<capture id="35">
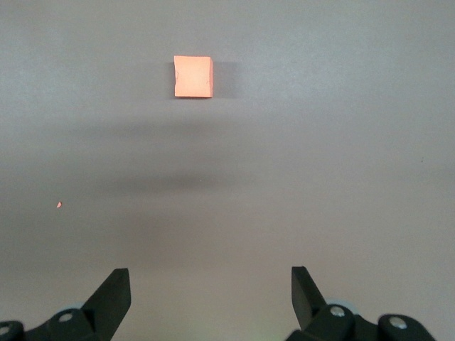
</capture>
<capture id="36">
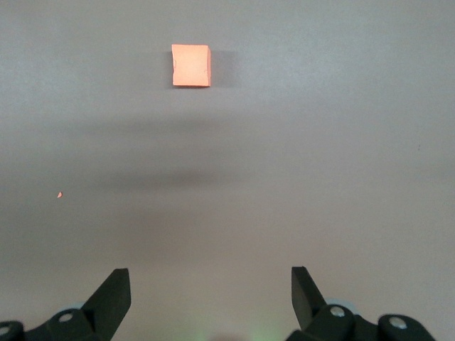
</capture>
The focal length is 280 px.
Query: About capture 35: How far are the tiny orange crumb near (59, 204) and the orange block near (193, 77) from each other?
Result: It's about 386 millimeters.
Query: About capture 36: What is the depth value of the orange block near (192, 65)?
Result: Estimated at 454 millimeters.
